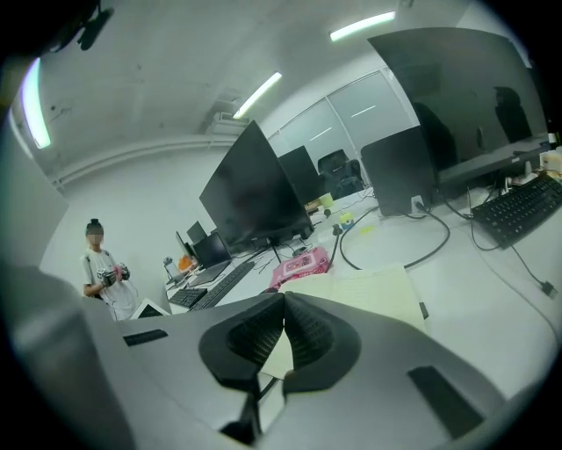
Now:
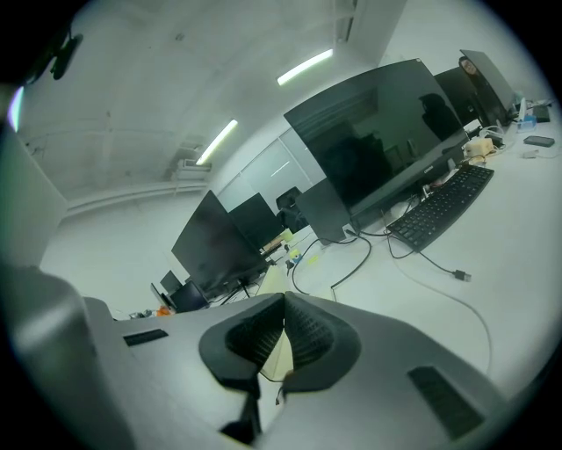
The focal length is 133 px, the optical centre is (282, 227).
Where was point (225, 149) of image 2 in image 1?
[264, 105]
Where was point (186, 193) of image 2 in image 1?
[221, 148]
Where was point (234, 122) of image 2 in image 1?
[278, 75]
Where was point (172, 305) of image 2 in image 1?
[194, 255]
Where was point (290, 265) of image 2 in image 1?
[338, 231]
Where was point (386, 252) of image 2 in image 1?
[469, 240]
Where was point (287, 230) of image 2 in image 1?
[327, 195]
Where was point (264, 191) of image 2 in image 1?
hidden
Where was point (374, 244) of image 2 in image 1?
[452, 227]
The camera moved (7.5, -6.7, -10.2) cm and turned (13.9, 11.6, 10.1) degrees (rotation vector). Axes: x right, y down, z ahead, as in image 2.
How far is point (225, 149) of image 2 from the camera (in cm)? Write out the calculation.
Match in image 1: (264, 105)
Lens distortion: too large to triangulate
Depth by eye ≈ 323.7 cm
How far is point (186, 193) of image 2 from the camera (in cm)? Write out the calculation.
Match in image 1: (221, 148)
Lens distortion: too large to triangulate
Depth by eye ≈ 335.4 cm
